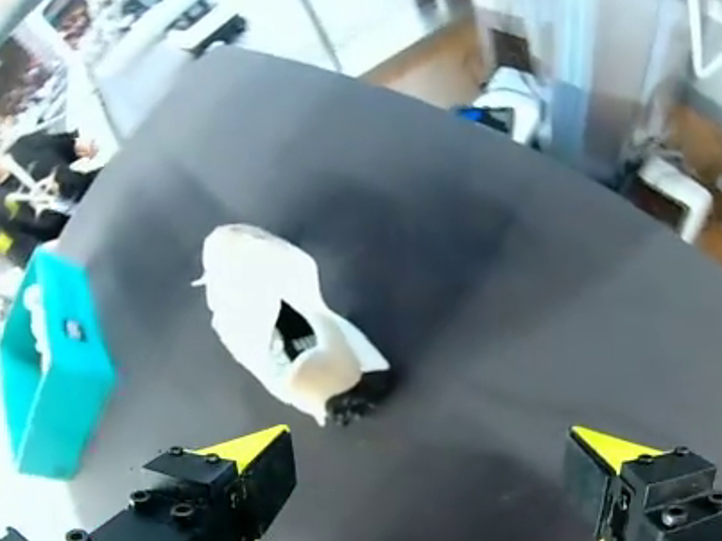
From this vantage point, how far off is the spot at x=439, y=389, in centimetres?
34.5 cm

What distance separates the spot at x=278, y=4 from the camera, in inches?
105.1 in

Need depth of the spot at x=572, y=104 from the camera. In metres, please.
0.601 m

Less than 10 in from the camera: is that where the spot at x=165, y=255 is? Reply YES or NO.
NO

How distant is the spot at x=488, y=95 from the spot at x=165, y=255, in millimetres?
982 mm

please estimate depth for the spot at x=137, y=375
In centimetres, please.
51.3 cm

